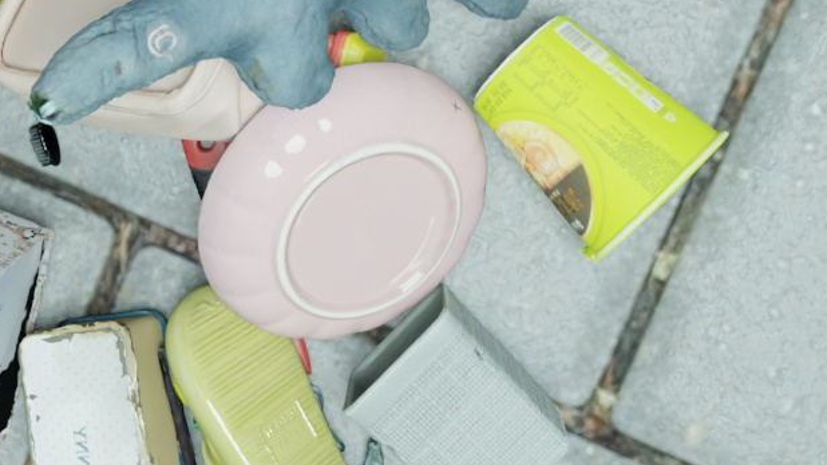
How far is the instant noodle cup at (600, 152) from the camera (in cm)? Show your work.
Opposite edges: (512, 51), (665, 202)
Actual span ≈ 13.1 cm
Span in pixels = √((665 - 512)² + (202 - 51)²) = 215 px
Focal length ≈ 1230 px
Depth = focal length · actual span / span in pixels = 1230 · 13.1 / 215 = 74.9 cm
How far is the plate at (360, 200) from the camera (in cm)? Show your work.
Opposite edges: (201, 198), (484, 198)
Actual span ≈ 17.0 cm
Span in pixels = 484 - 201 = 283 px
Depth = focal length · actual span / span in pixels = 1230 · 17.0 / 283 = 73.9 cm
